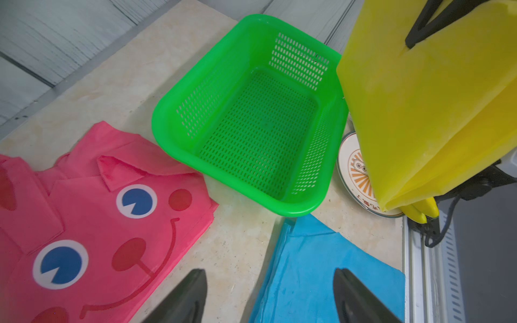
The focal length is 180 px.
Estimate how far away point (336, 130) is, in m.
0.31
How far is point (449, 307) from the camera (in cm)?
32.4
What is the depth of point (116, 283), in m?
0.23
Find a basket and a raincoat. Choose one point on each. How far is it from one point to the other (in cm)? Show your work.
Basket: pixel (196, 111), depth ≈ 30.7 cm
Raincoat: pixel (419, 111), depth ≈ 18.1 cm
Difference in the image plane ≈ 27.4 cm
Depth difference = 30.7 − 18.1 = 12.6 cm
Total distance = √(difference in the image plane² + depth difference²) = √(27.4² + 12.6²) = 30.2 cm
